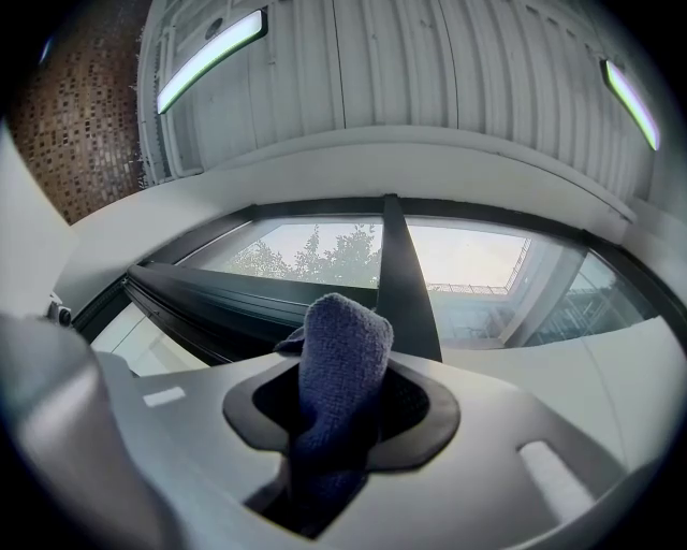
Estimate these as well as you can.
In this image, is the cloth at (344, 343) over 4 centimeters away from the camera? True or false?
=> True.
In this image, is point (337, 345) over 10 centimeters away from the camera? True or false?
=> False.
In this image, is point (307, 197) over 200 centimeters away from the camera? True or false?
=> False.
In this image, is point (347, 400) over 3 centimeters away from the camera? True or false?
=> True.
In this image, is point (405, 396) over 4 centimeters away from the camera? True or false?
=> True.
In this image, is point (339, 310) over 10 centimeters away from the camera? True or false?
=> False.
